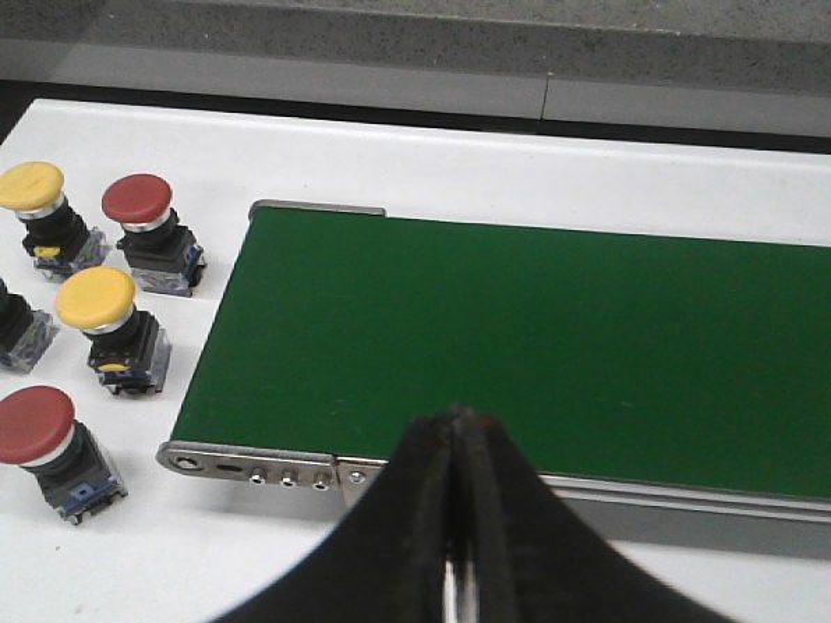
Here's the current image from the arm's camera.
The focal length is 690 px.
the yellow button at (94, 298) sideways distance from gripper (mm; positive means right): -173
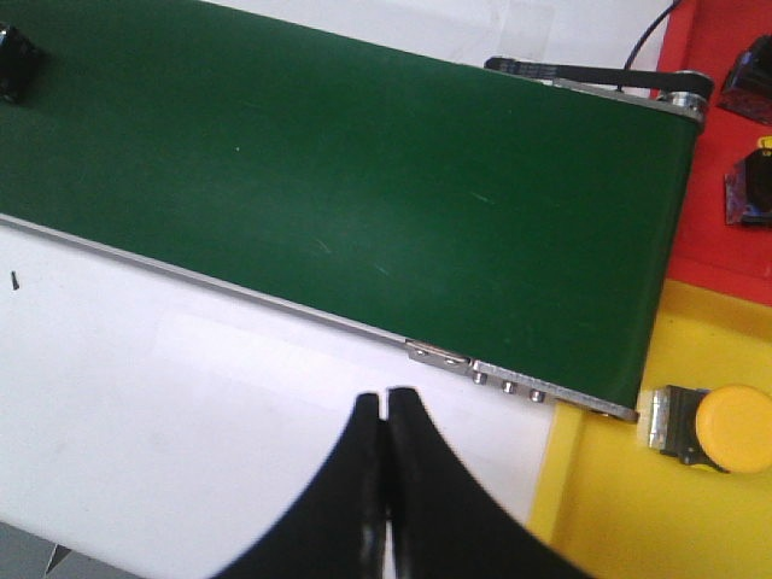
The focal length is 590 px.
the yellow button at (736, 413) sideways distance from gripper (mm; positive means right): 150
